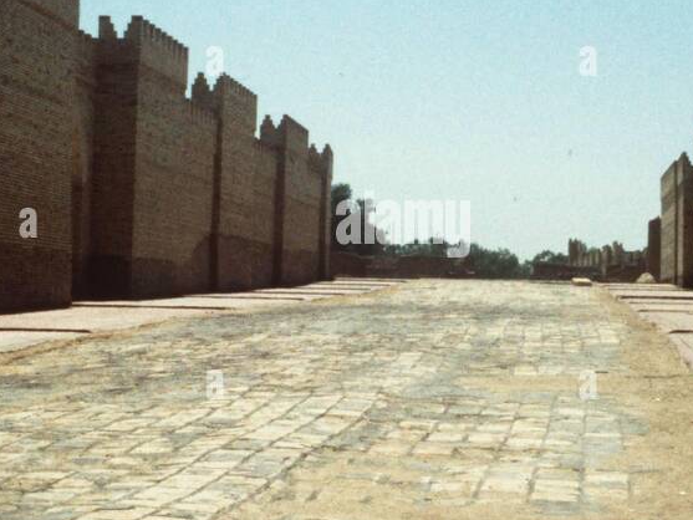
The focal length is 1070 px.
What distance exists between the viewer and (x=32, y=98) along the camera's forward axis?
69.9 ft

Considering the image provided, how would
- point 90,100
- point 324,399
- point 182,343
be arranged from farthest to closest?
point 90,100
point 182,343
point 324,399

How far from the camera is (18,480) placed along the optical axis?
635cm

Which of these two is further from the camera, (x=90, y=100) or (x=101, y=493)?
(x=90, y=100)

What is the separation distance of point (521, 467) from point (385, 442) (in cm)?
121

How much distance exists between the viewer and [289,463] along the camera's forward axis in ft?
22.7

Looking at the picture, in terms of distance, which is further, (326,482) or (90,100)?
(90,100)

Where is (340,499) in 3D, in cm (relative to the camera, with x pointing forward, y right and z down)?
(594, -3, 134)

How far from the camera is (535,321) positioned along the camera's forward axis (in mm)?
18610

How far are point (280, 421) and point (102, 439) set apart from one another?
146 centimetres

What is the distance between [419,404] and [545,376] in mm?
2408

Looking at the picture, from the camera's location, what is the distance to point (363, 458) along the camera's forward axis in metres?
7.12

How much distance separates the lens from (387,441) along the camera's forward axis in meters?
7.72

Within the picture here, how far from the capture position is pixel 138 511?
560cm

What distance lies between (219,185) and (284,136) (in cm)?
742

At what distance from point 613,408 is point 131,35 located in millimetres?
19376

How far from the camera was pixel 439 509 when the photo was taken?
5.74 metres

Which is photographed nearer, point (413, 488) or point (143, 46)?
point (413, 488)

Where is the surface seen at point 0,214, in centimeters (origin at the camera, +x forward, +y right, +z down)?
(1997, -633, -83)

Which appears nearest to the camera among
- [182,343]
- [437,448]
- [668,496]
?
[668,496]

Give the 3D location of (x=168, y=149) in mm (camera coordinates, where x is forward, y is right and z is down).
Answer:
(27787, -4553, -2825)

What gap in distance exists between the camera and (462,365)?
12.3 meters

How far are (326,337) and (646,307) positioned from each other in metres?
10.5
